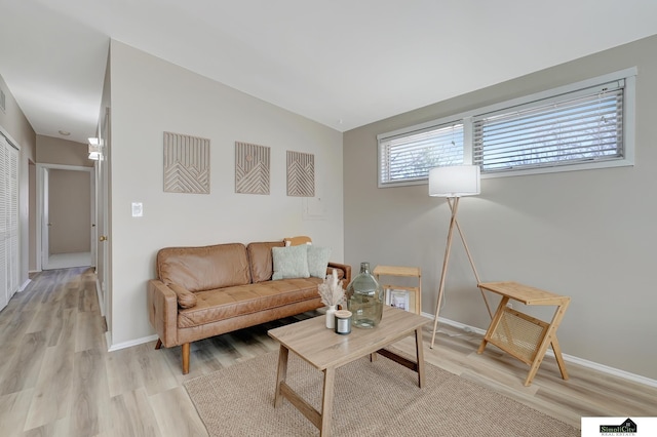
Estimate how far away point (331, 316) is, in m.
1.914
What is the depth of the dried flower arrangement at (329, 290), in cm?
193.1
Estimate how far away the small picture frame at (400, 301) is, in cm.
320.5
